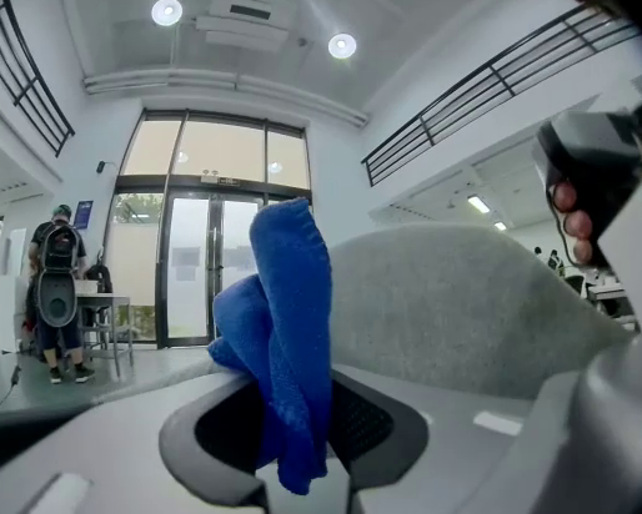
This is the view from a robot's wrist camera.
less depth (pixel [185, 134] vs pixel [171, 228]) - pixel [171, 228]
less depth (pixel [275, 198] vs pixel [302, 126]) - pixel [275, 198]
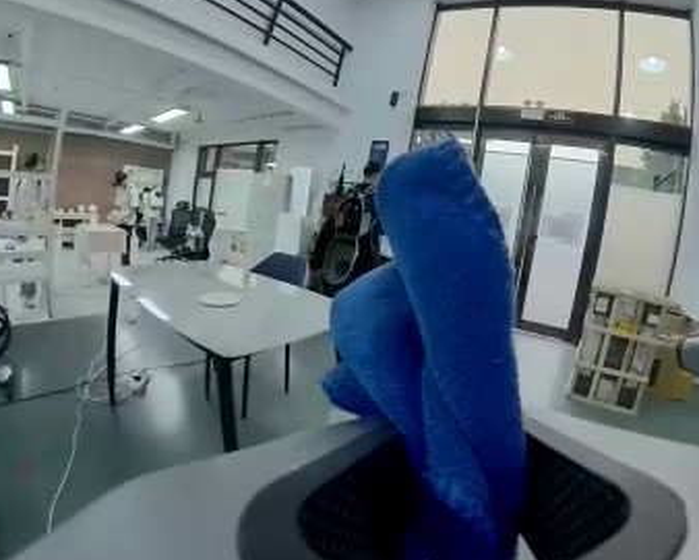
less depth (pixel [207, 240] vs pixel [561, 288]) - pixel [561, 288]
less depth (pixel [675, 69] vs pixel [232, 164]) - pixel [675, 69]
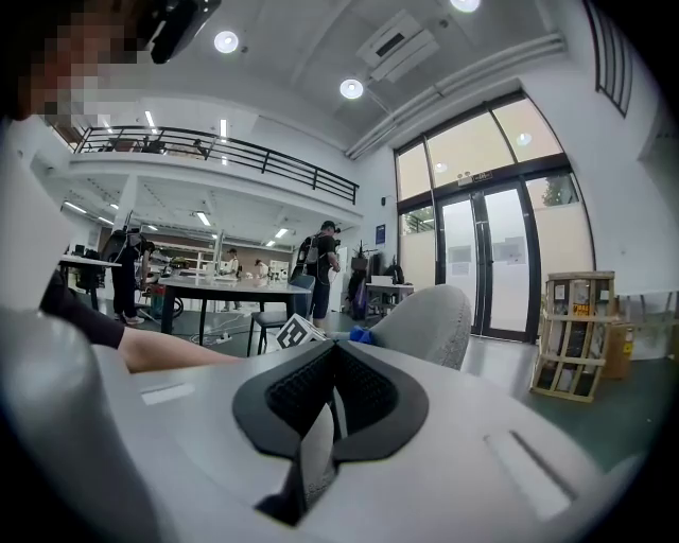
less depth (pixel [296, 291] vs pixel [438, 272]) - pixel [296, 291]
less depth (pixel [208, 160] vs pixel [263, 208]) - pixel [208, 160]
